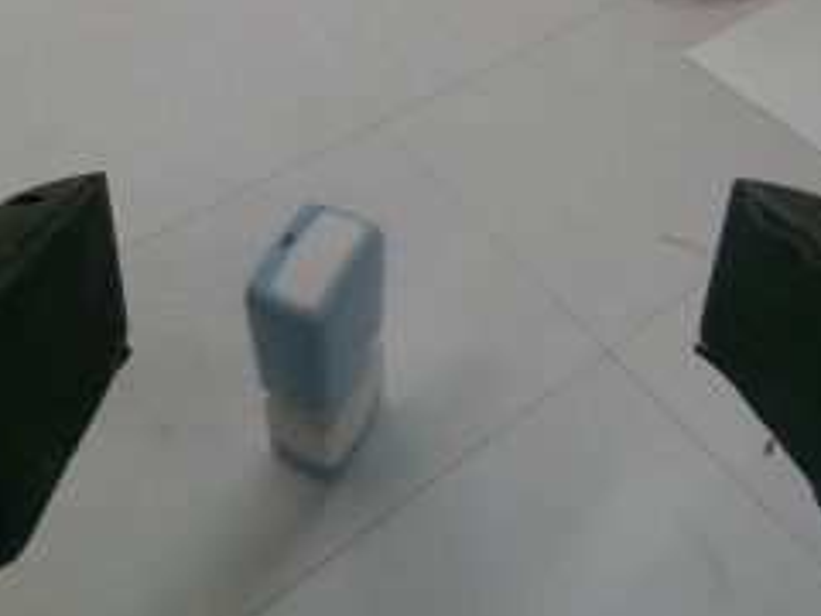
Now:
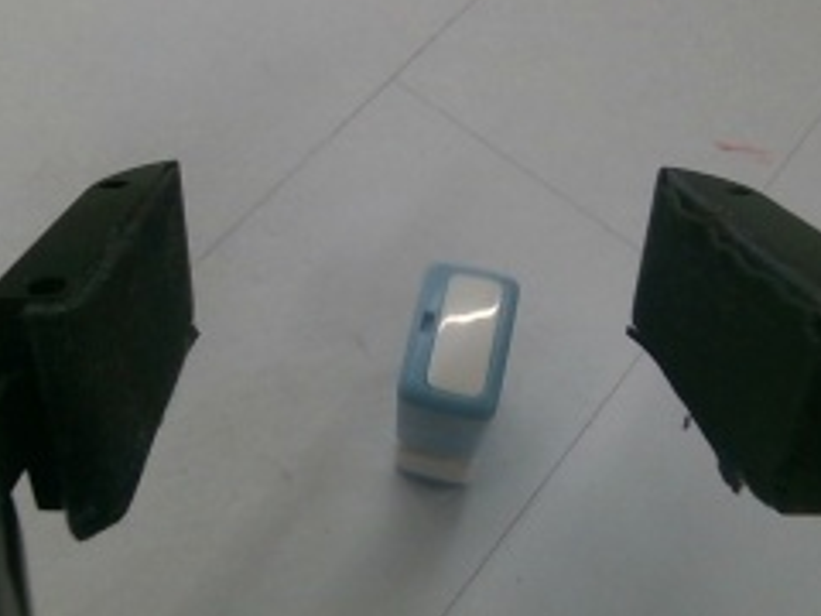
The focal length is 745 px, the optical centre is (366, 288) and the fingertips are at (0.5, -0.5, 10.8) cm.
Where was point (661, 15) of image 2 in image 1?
[635, 121]
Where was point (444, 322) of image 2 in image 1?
[302, 242]
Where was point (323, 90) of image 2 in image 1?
[310, 122]
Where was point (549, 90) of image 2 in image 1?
[515, 161]
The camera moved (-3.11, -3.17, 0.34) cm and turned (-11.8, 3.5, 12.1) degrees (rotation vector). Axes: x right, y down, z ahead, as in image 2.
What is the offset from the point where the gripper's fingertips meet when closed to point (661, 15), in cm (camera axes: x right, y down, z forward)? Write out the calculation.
In image 1: (635, 121)
Lens distortion: small
Without the rotation = (635, 121) rotated by (11.8, -3.5, -12.1) degrees = (544, -97)
Shift in x = 544 - 661 = -117 px
Pixels from centre = 544 - 366 = 178 px
Depth = (focal length · move right - pixels from centre · move ahead) / shift = (745 · (-3.11) - 178 · 0.34) / (-117) = (-2316.95 - 60.52) / (-117) = -2377.47 / (-117) = 20.3 cm
Right of the camera = (x - centre x) · depth / focal length = (661 - 366) · 20.3 / 745 = 8.0 cm
Down from the camera = (y - centre y) · depth / focal length = (15 - 288) · 20.3 / 745 = -7.4 cm
Offset = (right, down, depth) - fingertips = (8.0, -7.4, 20.3) - (0.5, -0.5, 10.8) = (7.5, -6.9, 9.5) cm
Between the fingers? no
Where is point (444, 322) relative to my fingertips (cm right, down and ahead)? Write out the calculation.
In image 1: (302, 242)
Lens distortion: small
Without the rotation = (302, 242) rotated by (11.8, -3.5, -12.1) degrees = (228, 104)
Shift in y = 104 - 322 = -218 px
Pixels from centre = 104 - 288 = -184 px
Depth = (focal length · move down - pixels from centre · move ahead) / shift = (745 · (-3.17) - (-184) · 0.34) / (-218) = (-2361.65 - (-62.56)) / (-218) = -2299.09 / (-218) = 10.5 cm
Right of the camera = (x - centre x) · depth / focal length = (444 - 366) · 10.5 / 745 = 1.1 cm
Down from the camera = (y - centre y) · depth / focal length = (322 - 288) · 10.5 / 745 = 0.5 cm
Offset = (right, down, depth) - fingertips = (1.1, 0.5, 10.5) - (0.5, -0.5, 10.8) = (0.6, 1.0, -0.3) cm
Between the fingers? yes
